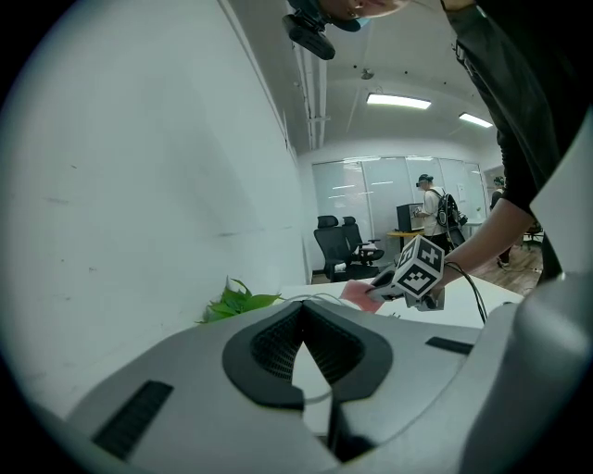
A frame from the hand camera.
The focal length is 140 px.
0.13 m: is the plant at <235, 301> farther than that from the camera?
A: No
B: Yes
B
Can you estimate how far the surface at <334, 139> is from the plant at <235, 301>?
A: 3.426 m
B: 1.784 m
A
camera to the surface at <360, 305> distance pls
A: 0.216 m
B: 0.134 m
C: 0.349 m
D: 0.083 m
C
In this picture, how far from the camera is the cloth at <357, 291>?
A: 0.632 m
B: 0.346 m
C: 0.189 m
B
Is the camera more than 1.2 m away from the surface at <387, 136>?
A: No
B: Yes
B
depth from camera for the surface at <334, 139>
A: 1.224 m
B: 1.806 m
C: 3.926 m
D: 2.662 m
D
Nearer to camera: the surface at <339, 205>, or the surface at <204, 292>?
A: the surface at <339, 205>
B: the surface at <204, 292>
B
